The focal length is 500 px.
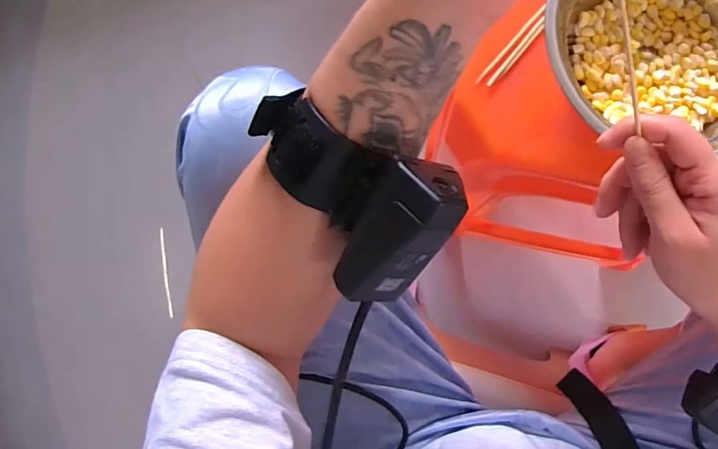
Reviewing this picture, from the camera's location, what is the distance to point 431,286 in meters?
0.781

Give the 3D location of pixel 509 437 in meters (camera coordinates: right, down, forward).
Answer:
(0.112, 0.182, 0.378)

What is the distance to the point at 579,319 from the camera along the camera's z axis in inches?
29.60

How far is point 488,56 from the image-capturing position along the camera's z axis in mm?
331

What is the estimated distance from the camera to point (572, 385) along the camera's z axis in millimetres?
494

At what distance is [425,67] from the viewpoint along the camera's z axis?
0.194 metres

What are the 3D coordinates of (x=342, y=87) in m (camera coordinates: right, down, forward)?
(-0.008, -0.055, 0.199)

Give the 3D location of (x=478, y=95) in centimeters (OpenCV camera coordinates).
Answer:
(8.2, -9.0, 33.1)

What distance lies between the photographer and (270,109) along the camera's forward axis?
8.44 inches

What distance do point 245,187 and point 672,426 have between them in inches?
15.41

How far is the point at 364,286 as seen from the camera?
0.219 m

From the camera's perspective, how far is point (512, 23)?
1.092ft

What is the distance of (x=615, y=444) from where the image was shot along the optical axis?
14.52 inches
